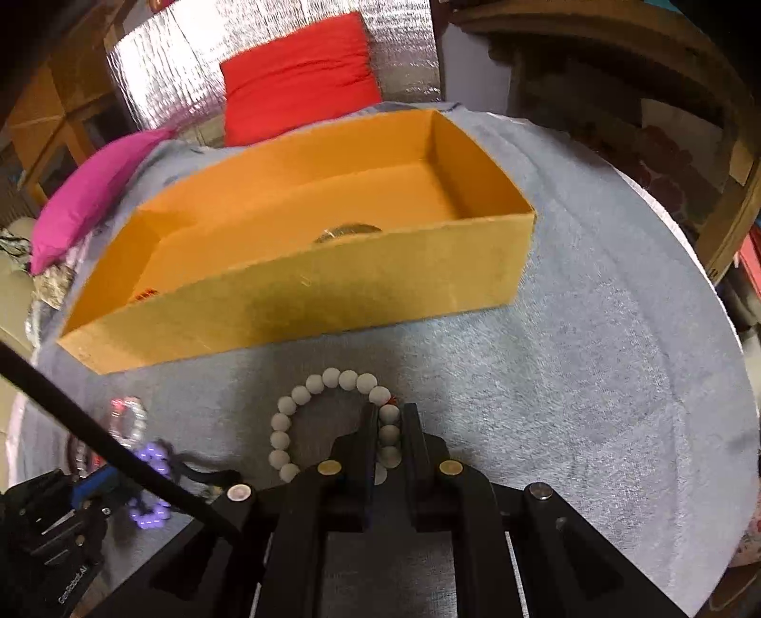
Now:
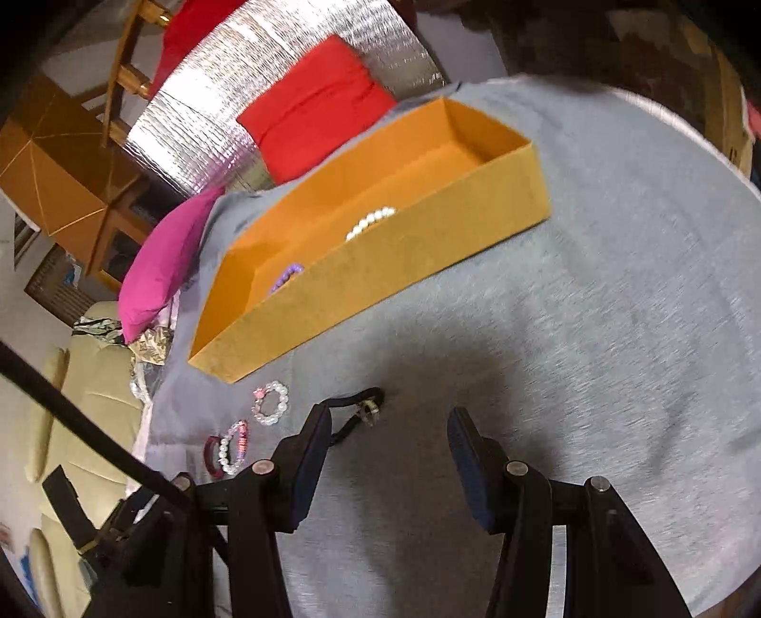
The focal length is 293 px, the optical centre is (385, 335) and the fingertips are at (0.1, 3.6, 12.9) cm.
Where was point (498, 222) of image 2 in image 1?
[446, 290]
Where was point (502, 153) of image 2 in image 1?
[491, 212]
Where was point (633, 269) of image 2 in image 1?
[589, 407]
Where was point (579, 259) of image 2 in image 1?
[528, 375]
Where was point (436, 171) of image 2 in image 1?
[393, 187]
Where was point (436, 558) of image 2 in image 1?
out of view
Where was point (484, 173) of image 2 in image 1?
[459, 227]
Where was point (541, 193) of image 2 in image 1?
[514, 276]
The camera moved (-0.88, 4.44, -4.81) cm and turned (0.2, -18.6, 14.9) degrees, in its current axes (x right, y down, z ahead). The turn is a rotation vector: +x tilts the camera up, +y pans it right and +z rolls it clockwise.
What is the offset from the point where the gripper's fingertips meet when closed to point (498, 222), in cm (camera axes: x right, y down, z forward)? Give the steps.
In image 1: (446, 290)
Lens distortion: too large to triangulate
Estimated depth ≈ 17.5 cm
Right of the camera ≈ 7.5 cm
Down from the camera ≈ -7.5 cm
Offset = (right, down, depth) - fingertips = (7.5, -7.5, 17.5) - (0.1, 3.6, 12.9) = (7.4, -11.1, 4.6) cm
Is that point where the fingertips would close? no
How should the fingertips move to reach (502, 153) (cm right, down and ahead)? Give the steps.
In image 1: (491, 212)
Lens distortion: too large to triangulate
Estimated depth ≈ 19.1 cm
Right of the camera ≈ 9.5 cm
Down from the camera ≈ -14.8 cm
Offset = (right, down, depth) - fingertips = (9.5, -14.8, 19.1) - (0.1, 3.6, 12.9) = (9.4, -18.4, 6.2) cm
Is that point where the fingertips would close? no
